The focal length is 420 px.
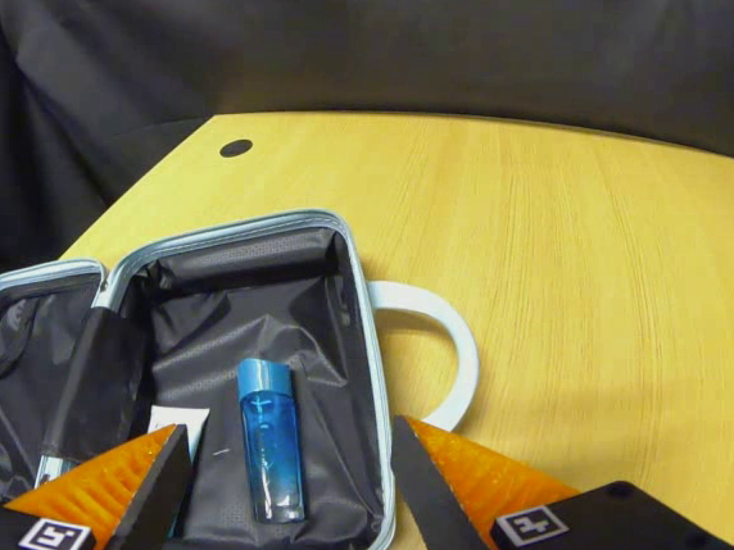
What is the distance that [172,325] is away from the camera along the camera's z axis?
1.189 feet

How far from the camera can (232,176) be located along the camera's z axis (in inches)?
23.07

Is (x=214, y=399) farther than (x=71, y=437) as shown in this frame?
Yes

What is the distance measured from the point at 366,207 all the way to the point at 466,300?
0.625 ft

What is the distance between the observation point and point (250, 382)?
0.28m

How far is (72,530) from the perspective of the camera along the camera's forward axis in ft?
0.18

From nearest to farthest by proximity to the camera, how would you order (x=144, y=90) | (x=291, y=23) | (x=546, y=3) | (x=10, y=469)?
(x=10, y=469), (x=546, y=3), (x=291, y=23), (x=144, y=90)

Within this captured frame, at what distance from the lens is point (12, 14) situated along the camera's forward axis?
0.53 meters

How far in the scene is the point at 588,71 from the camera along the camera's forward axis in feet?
1.59

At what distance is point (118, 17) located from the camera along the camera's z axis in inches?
22.17

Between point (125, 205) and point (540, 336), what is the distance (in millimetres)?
615

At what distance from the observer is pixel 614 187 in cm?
48.0

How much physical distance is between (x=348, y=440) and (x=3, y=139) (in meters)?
1.12

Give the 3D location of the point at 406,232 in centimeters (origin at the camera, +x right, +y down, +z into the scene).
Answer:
(4.5, -5.3, 45.9)

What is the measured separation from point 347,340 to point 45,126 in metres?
1.09

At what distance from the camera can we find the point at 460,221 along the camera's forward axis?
0.46 m

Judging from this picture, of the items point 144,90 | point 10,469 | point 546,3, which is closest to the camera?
point 10,469

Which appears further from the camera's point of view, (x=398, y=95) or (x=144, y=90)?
(x=144, y=90)

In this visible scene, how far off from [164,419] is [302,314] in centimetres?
15.5

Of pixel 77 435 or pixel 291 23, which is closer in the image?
pixel 77 435

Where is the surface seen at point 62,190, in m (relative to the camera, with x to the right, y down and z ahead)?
(-0.847, -0.271, 0.909)

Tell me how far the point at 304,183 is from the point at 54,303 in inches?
14.31

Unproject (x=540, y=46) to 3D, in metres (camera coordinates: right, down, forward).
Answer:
(0.276, -0.366, 0.481)
